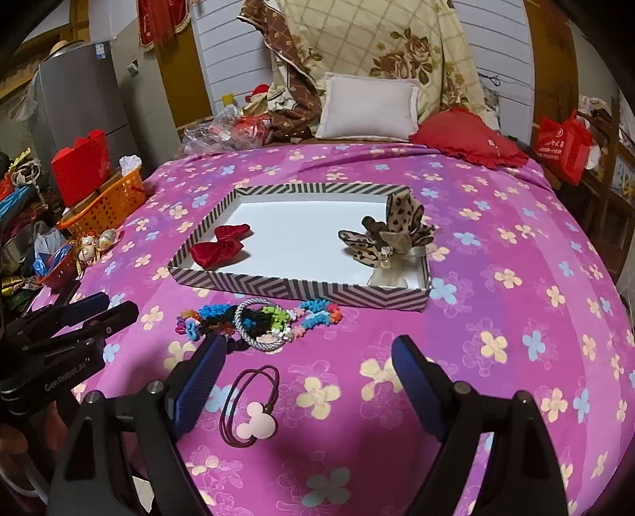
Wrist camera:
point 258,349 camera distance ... 9.1in
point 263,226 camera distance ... 15.4in
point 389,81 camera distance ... 30.0in
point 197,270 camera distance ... 11.0in
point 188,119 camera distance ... 46.5in
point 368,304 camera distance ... 9.6in
